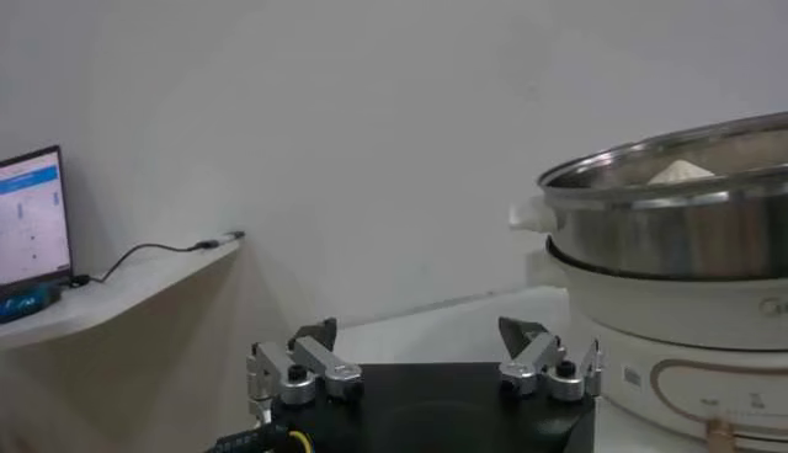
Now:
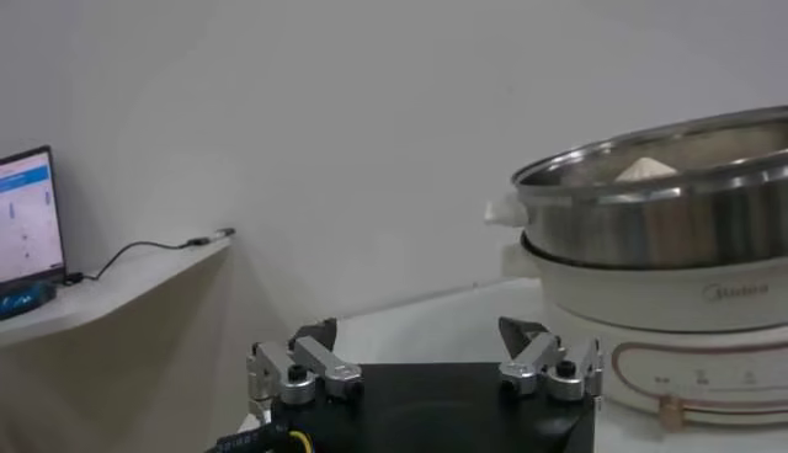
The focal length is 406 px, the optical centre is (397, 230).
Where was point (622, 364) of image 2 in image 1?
[662, 383]
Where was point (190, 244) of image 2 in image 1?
[198, 247]
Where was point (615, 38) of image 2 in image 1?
[641, 38]
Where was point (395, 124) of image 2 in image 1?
[411, 126]
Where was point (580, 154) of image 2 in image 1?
[611, 156]
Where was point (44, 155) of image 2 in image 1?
[54, 155]
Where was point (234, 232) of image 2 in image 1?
[244, 235]
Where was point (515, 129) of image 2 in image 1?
[535, 132]
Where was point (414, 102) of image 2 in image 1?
[430, 103]
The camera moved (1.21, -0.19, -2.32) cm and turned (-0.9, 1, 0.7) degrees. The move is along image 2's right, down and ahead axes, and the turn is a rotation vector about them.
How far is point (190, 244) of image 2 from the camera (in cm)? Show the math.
In image 1: (198, 247)
Lens distortion: small
With the camera's turn undone = (198, 247) rotated by (0.9, -1, -0.7) degrees = (189, 243)
Disparity in x = 189 − 190 = -1 px, too small to triangulate
Estimated depth ≈ 69.4 cm
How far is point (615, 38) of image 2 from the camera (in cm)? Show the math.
In image 1: (641, 38)
Lens distortion: small
With the camera's turn undone = (641, 38) rotated by (0.9, -1, -0.7) degrees = (631, 29)
Disparity in x = 631 − 615 = 16 px
Pixels from centre = 631 − 397 = 234 px
Depth = (focal length × move right − pixels from centre × move ahead) ÷ disparity = (406 × 1.21 − 234 × (-2.32)) ÷ 16 = (491.26 − (-542.88)) ÷ 16 = 1034.14 ÷ 16 = 64.6 cm
